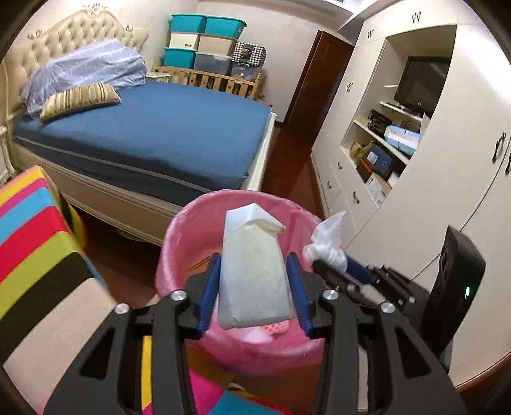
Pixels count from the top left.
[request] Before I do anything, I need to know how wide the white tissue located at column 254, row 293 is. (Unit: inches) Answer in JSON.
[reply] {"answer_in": 1.4}
